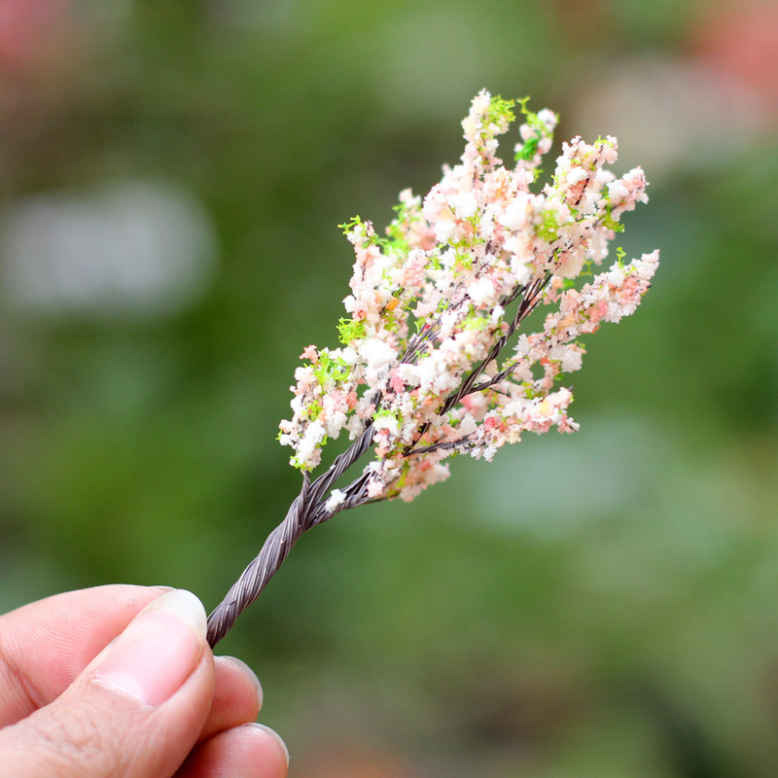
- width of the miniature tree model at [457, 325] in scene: 1.5 in
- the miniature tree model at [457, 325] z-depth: 5.1 in
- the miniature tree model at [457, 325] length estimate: 3.3 in
